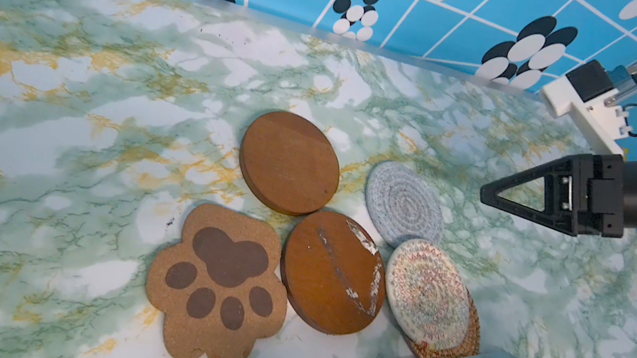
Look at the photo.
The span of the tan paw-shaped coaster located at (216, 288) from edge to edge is 11.8 cm.
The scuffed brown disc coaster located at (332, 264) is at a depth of 34.0 cm.
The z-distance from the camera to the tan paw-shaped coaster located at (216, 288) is 29.1 cm.
